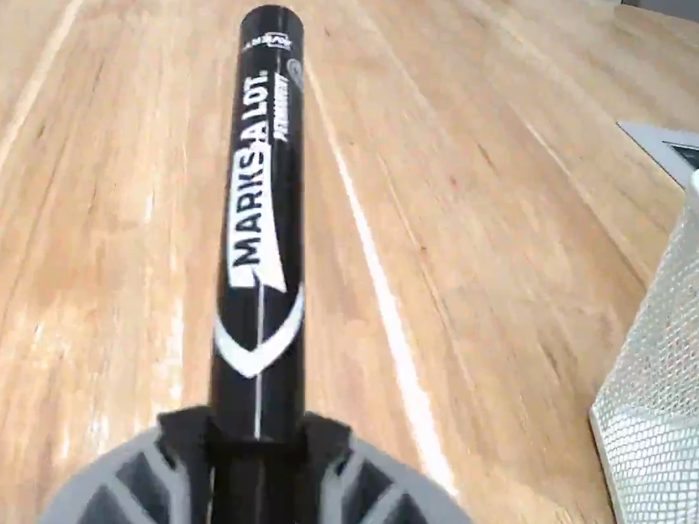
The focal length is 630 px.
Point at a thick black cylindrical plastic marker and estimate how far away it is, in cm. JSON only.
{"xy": [260, 267], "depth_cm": 13.3}
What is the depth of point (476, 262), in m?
0.33
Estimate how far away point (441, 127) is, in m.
0.46
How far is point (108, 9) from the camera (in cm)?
55.2
